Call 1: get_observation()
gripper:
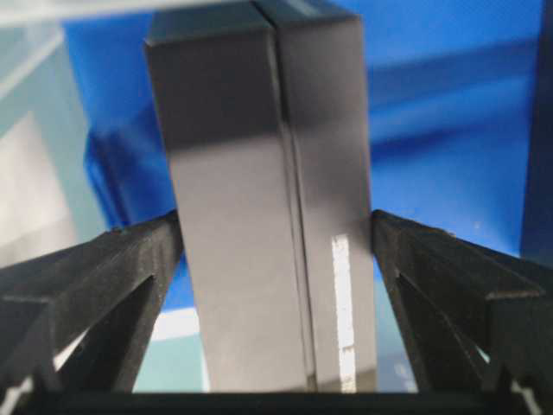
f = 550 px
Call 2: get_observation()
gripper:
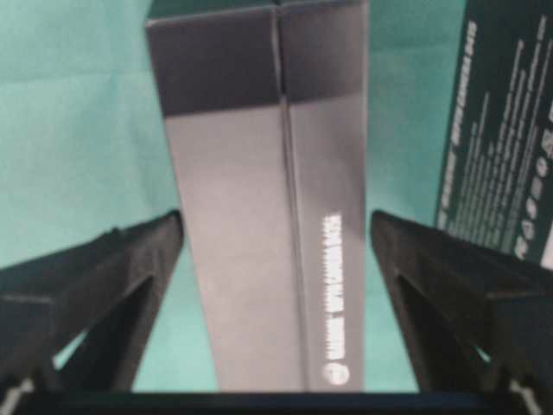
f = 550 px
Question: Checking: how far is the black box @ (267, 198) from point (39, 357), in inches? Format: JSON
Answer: {"estimate_in": 3.1}

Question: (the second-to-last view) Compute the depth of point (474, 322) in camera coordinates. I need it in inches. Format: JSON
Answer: {"estimate_in": 3.8}

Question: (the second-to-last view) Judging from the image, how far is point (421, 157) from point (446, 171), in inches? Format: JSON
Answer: {"estimate_in": 0.6}

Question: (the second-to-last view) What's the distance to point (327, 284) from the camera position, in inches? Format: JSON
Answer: {"estimate_in": 6.4}

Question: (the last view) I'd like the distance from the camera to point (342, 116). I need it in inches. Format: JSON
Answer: {"estimate_in": 5.7}

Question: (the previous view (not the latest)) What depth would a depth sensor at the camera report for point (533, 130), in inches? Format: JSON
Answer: {"estimate_in": 9.7}

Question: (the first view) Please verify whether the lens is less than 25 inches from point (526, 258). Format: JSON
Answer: {"estimate": true}

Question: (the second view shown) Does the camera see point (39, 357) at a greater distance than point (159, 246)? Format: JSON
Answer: {"estimate": false}

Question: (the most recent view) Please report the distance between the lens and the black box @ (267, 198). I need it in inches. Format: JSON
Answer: {"estimate_in": 6.1}

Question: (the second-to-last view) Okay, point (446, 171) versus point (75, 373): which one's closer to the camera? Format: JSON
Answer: {"estimate": "point (75, 373)"}

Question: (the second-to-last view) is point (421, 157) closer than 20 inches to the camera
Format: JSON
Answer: {"estimate": true}

